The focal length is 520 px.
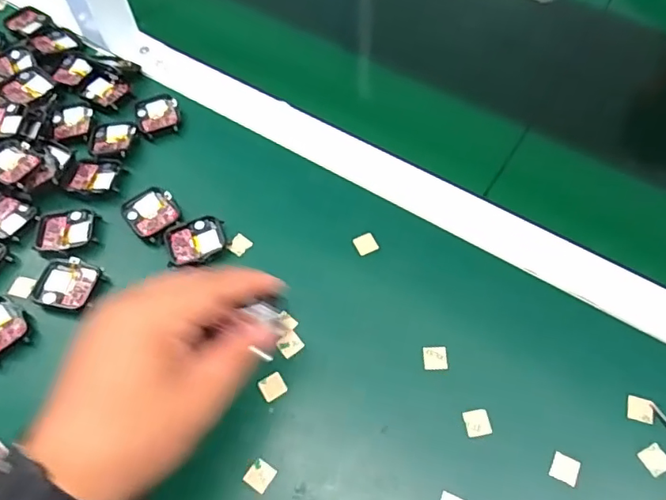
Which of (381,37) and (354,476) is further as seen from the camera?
(381,37)

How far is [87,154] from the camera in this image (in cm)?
45.2

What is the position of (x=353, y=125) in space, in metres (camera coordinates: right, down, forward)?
(0.065, -0.377, 1.592)

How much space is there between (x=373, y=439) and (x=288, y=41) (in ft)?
4.054

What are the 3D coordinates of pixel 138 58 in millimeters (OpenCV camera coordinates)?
(-190, -188, 524)

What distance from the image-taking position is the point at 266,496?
0.316 metres

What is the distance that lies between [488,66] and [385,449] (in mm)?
1306

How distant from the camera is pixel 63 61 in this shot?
20.41 inches

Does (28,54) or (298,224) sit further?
(28,54)

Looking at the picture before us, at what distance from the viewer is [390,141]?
1618 millimetres

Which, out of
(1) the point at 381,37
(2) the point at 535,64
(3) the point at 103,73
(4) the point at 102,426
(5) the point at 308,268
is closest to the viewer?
(4) the point at 102,426

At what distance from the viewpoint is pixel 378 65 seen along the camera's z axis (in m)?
1.560

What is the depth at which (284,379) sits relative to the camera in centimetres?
35.4

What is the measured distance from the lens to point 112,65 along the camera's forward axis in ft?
1.617

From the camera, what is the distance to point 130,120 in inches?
18.81

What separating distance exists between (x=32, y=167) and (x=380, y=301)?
297 millimetres

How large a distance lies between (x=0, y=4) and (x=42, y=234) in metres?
0.340

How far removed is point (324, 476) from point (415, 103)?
4.551 feet

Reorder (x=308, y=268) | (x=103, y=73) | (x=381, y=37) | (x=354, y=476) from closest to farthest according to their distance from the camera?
1. (x=354, y=476)
2. (x=308, y=268)
3. (x=103, y=73)
4. (x=381, y=37)

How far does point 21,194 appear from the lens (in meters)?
0.425

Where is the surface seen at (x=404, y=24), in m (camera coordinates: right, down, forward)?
(0.205, -0.640, 1.493)

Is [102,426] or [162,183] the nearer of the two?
[102,426]
